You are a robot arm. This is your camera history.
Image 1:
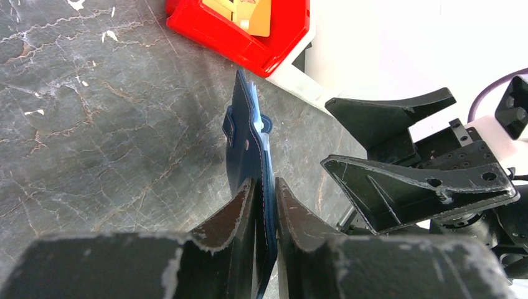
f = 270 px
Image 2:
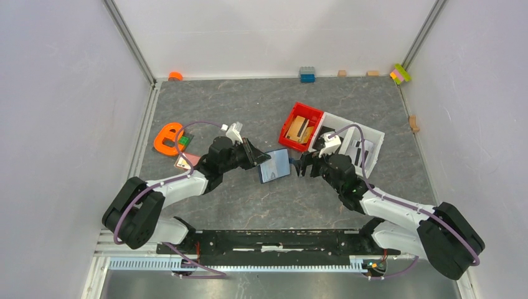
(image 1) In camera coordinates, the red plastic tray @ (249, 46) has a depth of 0.25 m.
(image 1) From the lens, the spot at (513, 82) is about 0.22 m away.
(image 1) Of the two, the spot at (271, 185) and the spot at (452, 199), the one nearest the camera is the spot at (271, 185).
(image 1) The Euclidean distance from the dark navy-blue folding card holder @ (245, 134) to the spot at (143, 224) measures 0.11 m.
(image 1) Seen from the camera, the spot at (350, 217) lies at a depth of 0.53 m.
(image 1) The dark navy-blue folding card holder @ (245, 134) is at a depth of 0.17 m.
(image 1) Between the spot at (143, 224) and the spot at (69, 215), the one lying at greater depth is the spot at (143, 224).
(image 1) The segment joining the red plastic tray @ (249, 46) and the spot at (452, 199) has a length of 0.21 m.
